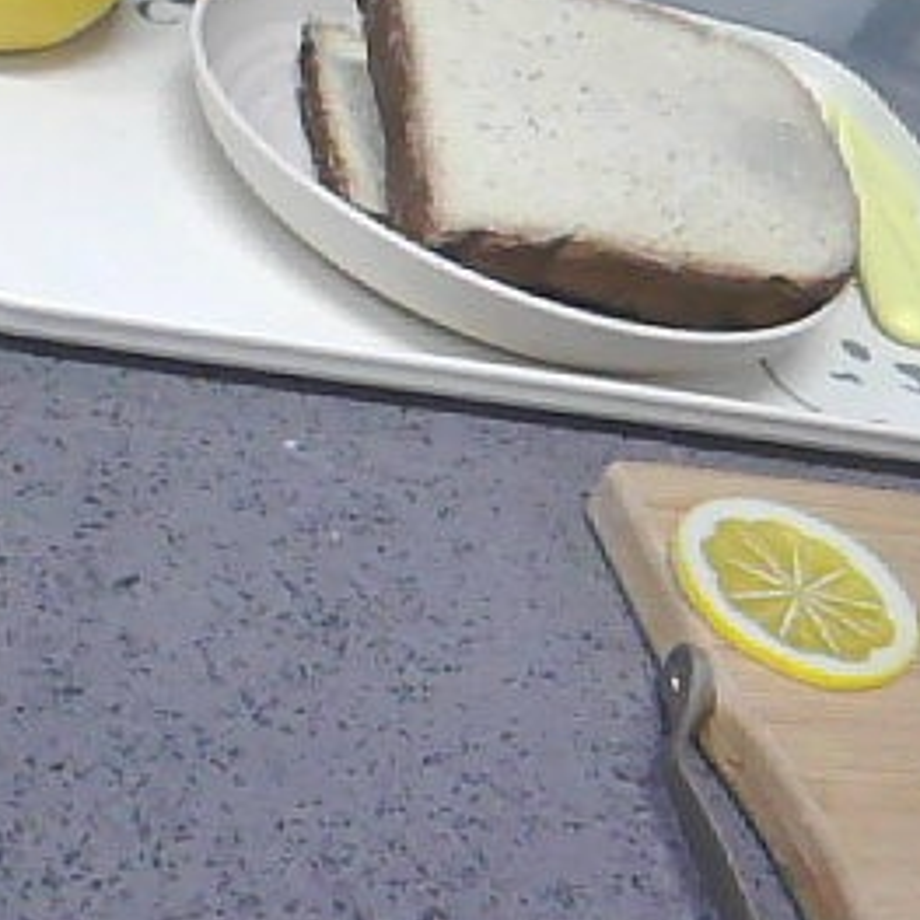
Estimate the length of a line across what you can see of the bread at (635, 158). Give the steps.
Real size ≈ 13.8 cm
Edges: (375, 93), (853, 213)
Size in the image = √((853 − 375)² + (213 − 93)²) = 493 px
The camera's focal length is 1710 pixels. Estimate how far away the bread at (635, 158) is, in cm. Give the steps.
Distance from the camera = focal length × real size / size in the image = 1710 × 13.8 / 493 = 47.9 cm
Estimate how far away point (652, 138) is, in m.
0.460
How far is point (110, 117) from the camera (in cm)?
47.1
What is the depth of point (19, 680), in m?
0.312
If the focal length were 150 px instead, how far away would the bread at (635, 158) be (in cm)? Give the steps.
Distance from the camera = focal length × real size / size in the image = 150 × 13.8 / 493 = 4.2 cm
